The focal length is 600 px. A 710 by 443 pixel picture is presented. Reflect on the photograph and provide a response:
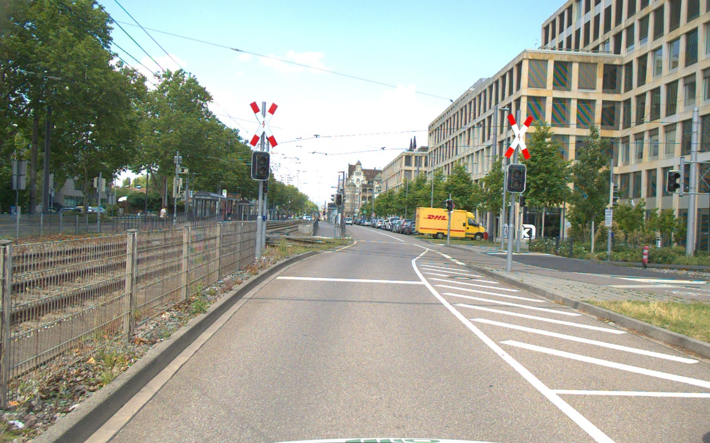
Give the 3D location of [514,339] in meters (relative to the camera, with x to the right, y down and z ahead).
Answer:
(1.94, 1.47, 7.56)

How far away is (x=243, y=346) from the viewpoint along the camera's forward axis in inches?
270

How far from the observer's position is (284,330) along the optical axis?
7.77 m

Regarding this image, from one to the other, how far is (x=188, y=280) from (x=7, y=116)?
34.8m

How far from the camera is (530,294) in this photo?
488 inches

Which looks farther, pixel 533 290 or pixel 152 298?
pixel 533 290

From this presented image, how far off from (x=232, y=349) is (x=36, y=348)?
2.51 m

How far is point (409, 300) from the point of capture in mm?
11037

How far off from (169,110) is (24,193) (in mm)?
37333

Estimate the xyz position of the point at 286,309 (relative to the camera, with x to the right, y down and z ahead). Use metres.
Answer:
(-1.17, 1.38, 9.45)

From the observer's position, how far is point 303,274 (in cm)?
1501

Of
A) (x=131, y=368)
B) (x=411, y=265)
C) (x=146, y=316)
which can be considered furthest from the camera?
(x=411, y=265)

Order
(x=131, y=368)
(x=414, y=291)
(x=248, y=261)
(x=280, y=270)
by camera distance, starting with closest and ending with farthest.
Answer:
(x=131, y=368) → (x=414, y=291) → (x=248, y=261) → (x=280, y=270)

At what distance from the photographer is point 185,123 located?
247ft

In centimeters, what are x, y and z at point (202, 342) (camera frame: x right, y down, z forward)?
(-187, 141, 706)

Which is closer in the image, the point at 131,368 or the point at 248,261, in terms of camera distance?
the point at 131,368

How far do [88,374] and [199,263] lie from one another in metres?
4.62

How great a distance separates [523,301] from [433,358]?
17.7 feet

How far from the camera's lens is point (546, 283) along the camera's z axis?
1365 centimetres

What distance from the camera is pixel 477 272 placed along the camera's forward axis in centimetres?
1752

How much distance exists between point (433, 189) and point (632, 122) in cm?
2328

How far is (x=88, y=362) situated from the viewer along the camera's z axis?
206 inches

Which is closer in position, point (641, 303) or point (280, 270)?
point (641, 303)
